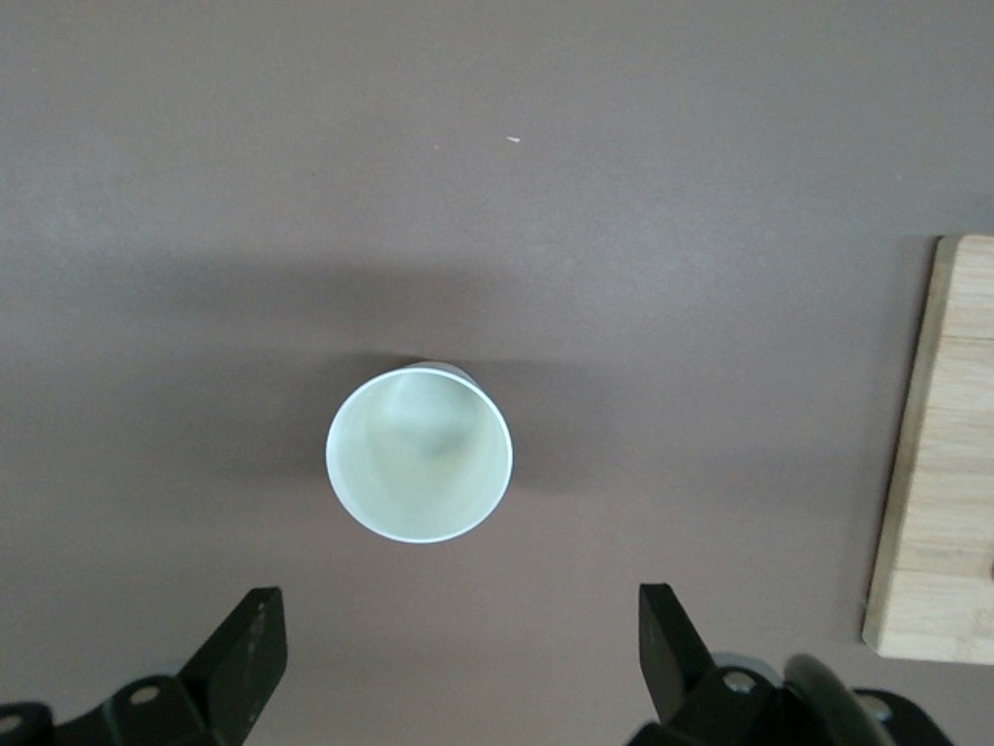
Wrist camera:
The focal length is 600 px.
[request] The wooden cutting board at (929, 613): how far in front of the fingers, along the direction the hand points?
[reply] 6.3 inches
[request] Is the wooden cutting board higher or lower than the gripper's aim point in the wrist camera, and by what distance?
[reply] down: 3.7 inches
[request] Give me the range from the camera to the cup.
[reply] 12.9 inches
